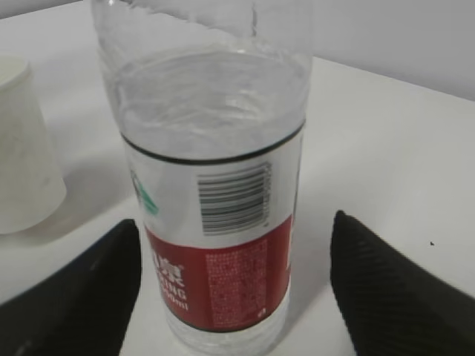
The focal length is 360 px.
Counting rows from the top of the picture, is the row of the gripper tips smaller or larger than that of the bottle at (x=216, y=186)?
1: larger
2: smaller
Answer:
1: larger
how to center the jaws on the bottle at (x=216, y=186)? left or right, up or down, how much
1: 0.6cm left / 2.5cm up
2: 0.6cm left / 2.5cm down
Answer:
1: 0.6cm left / 2.5cm up
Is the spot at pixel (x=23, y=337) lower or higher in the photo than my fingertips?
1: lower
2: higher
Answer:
1: lower
